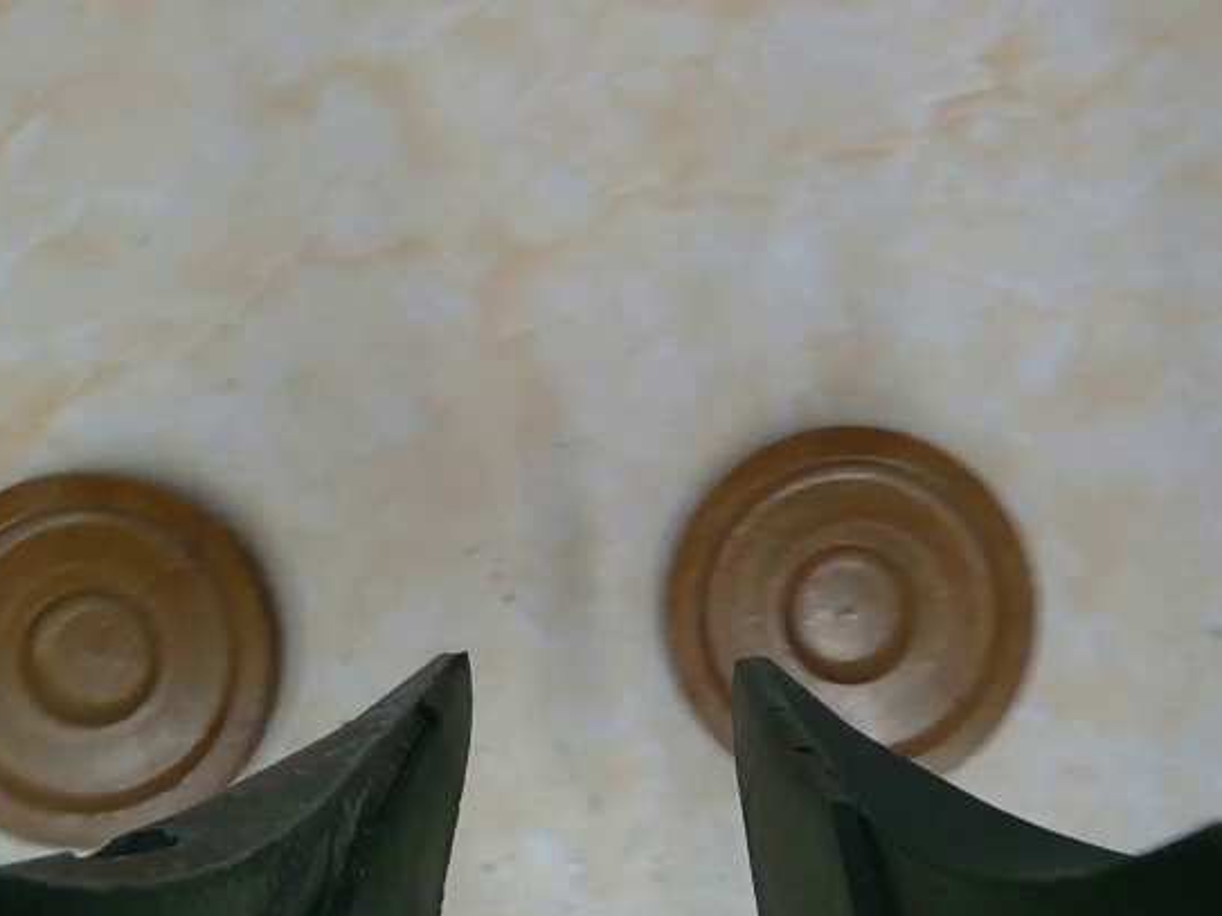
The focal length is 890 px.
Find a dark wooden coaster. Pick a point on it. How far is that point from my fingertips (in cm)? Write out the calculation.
Where the fingertips would meet: at (601, 667), depth ≈ 14.9 cm
Dark wooden coaster: at (851, 557), depth ≈ 26.1 cm
Forward = object depth - fingertip depth = 26.1 - 14.9 = 11.2 cm
Right of the fingertips ≈ 7.1 cm
Down from the fingertips ≈ -1.7 cm
Total distance = √(forward² + right² + down²) = √(11.2² + 7.1² + (-1.7)²) = 13.4 cm
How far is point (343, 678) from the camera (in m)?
0.265
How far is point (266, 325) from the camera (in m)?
0.266
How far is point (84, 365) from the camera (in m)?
0.265
